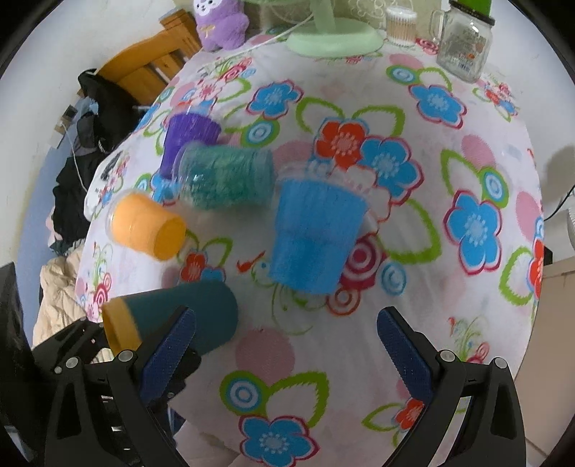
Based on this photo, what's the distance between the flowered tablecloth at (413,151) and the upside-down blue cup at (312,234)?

16 cm

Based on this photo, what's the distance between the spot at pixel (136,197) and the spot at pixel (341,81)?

29 cm

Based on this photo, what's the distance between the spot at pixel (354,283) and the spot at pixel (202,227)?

17 cm

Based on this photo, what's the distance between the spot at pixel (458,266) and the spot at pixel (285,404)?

21 cm

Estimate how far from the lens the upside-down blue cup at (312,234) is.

14 cm

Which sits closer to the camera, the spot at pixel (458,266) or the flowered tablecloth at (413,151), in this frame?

The spot at pixel (458,266)

